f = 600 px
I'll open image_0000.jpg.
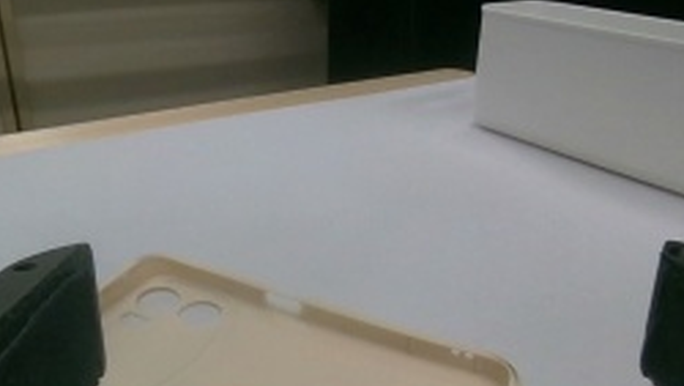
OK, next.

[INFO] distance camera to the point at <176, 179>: 365 millimetres.
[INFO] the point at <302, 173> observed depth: 391 millimetres.
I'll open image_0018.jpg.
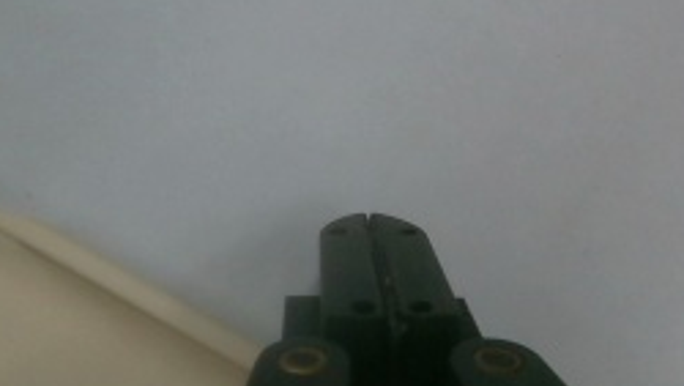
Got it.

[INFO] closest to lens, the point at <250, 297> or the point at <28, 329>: The point at <28, 329>.
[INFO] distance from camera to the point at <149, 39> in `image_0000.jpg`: 1568 millimetres.
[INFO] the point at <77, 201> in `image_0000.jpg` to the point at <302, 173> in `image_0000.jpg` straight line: 139 millimetres.
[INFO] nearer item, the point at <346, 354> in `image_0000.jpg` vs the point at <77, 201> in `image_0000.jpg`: The point at <346, 354> in `image_0000.jpg`.
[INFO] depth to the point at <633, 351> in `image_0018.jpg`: 123 millimetres.
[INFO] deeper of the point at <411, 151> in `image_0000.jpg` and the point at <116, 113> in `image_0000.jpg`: The point at <116, 113> in `image_0000.jpg`.
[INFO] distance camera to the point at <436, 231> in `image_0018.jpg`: 113 millimetres.
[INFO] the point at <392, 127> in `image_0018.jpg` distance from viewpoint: 125 millimetres.
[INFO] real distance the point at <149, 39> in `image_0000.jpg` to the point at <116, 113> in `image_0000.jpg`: 214 millimetres.
